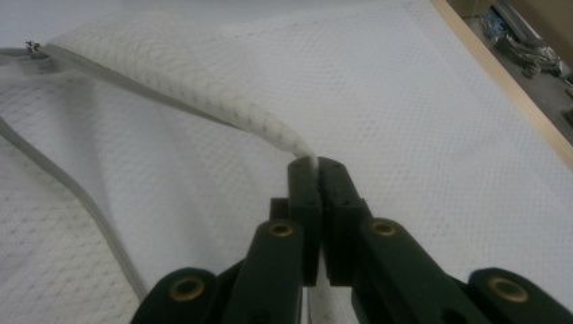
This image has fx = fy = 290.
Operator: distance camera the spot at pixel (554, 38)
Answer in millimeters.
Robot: 1197
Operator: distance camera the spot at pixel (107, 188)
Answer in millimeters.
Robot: 176
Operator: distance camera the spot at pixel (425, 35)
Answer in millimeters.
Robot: 339
